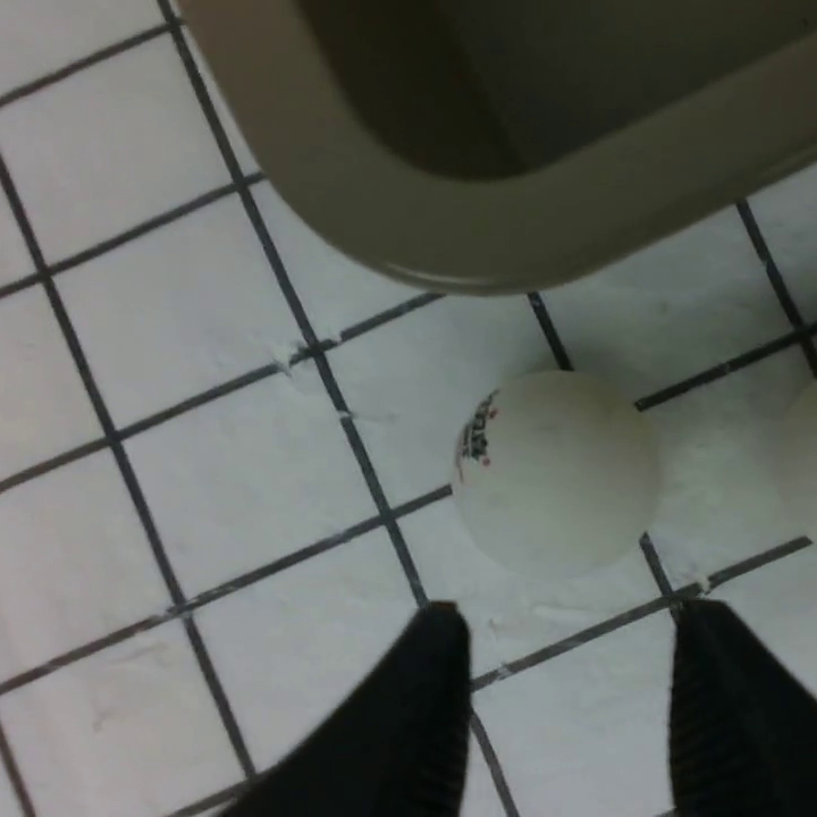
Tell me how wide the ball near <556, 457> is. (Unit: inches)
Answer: 1.5 inches
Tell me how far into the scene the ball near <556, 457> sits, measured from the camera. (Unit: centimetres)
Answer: 18.9 centimetres
